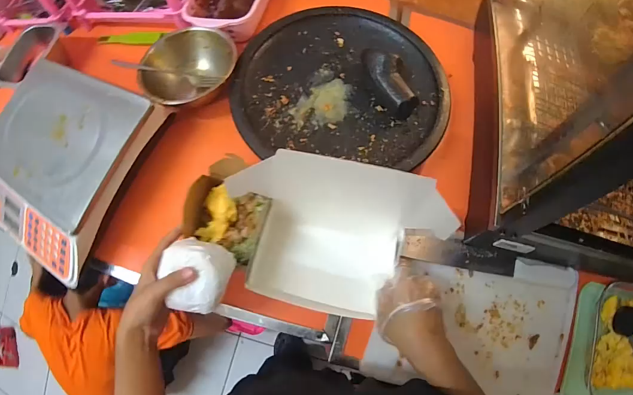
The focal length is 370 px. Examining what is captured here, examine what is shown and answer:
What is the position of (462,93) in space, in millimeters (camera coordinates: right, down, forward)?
(269, -188, 617)

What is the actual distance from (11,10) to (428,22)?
1118 millimetres

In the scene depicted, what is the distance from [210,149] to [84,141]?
0.779ft

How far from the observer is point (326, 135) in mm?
559

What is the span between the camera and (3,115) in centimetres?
48.1

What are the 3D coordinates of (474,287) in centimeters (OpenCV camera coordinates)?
(24.1, 13.6, 51.0)

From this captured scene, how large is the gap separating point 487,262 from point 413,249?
126 mm

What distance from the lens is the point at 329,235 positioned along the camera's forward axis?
0.465 meters

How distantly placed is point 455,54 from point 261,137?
41.6 centimetres

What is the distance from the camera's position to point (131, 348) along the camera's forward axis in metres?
0.366

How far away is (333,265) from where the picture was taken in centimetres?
47.1

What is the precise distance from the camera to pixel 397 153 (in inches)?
21.00

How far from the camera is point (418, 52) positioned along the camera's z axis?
59.0 centimetres

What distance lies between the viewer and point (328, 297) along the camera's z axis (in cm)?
47.8

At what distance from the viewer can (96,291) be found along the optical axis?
81.4 cm

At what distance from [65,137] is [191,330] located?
2.041ft

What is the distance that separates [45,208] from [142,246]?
18.9 centimetres

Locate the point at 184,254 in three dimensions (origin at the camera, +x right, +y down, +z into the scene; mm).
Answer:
(-143, 63, 378)
